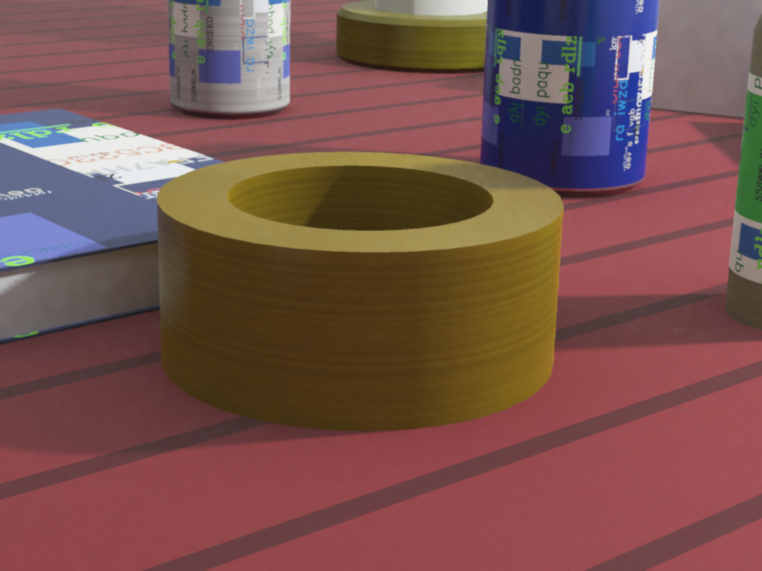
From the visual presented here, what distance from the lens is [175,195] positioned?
39.1 cm

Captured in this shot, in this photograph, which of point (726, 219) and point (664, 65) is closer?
point (726, 219)

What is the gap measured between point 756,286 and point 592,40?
0.567ft

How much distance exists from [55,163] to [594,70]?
22.2cm

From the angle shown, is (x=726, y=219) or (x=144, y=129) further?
(x=144, y=129)

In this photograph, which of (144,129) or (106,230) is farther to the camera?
(144,129)

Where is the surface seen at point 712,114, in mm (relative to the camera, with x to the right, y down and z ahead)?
(188, -97, 789)

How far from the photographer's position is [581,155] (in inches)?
23.15

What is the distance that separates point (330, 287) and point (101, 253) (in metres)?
0.111

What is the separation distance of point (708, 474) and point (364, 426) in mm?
86

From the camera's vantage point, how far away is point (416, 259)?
13.56 inches

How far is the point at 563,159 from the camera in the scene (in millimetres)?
589

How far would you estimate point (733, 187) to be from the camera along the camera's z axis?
24.52 inches

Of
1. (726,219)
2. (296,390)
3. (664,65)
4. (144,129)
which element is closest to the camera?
(296,390)

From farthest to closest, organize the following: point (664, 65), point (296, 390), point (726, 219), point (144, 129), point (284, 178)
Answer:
point (664, 65) > point (144, 129) > point (726, 219) > point (284, 178) > point (296, 390)

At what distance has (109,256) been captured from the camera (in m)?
0.429

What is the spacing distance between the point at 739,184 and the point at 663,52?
36.8cm

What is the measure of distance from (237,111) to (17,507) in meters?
0.452

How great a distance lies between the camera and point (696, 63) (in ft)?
2.576

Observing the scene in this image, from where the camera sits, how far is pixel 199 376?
1.217ft

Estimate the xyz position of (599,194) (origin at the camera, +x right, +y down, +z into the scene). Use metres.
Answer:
(0.094, -0.039, 0.598)

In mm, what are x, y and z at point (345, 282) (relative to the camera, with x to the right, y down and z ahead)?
(-9, -1, 344)

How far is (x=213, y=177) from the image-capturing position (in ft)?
1.356
